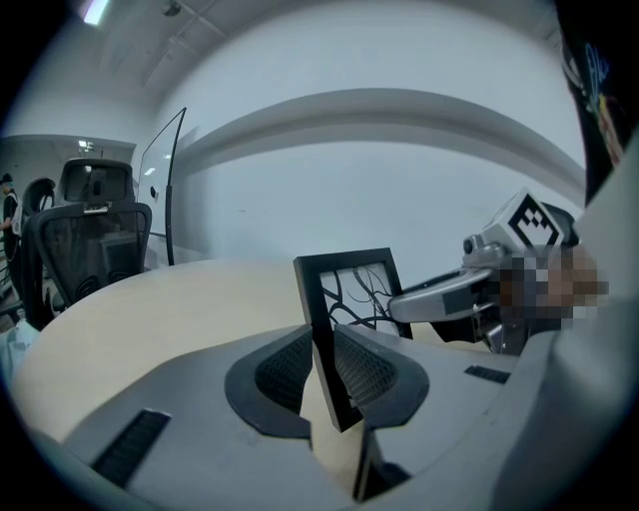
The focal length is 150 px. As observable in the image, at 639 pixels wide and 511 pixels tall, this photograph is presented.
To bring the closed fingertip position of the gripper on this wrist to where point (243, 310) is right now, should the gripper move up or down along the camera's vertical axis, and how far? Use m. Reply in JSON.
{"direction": "down", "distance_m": 0.067}

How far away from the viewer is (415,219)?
1.822 ft

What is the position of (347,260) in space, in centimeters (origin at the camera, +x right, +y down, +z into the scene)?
(2.5, 0.7, 13.6)

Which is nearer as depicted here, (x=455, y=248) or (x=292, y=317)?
(x=292, y=317)

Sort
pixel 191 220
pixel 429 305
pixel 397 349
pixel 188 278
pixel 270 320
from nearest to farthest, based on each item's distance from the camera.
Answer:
pixel 397 349
pixel 429 305
pixel 270 320
pixel 188 278
pixel 191 220

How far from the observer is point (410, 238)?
0.574 m

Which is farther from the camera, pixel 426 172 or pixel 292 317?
pixel 426 172

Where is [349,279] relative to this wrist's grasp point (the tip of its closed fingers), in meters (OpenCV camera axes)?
(0.018, -0.030, 0.023)

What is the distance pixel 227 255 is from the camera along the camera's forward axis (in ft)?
3.086

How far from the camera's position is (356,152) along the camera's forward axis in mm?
584

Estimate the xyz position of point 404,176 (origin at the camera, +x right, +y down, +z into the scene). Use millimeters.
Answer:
(352, -325, 541)

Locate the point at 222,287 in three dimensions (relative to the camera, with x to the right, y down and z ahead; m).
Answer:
(-0.273, 0.095, 0.370)

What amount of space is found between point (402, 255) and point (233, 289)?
0.634 metres

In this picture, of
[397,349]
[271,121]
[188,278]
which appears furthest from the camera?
[271,121]

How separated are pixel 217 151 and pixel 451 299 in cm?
137.7

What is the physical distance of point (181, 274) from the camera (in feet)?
1.356

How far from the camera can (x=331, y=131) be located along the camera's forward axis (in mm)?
597

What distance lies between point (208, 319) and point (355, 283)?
0.286 meters

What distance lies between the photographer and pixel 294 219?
2.398ft

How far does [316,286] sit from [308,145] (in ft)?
2.530

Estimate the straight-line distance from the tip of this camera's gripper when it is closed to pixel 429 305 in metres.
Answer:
0.089

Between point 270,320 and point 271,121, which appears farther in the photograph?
point 271,121

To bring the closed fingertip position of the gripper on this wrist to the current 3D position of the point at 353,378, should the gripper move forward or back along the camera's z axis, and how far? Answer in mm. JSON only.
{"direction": "back", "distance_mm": 28}

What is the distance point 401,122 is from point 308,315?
830 mm

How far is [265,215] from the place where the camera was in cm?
78.2

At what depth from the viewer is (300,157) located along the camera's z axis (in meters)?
0.667

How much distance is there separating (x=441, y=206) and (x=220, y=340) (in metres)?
0.810
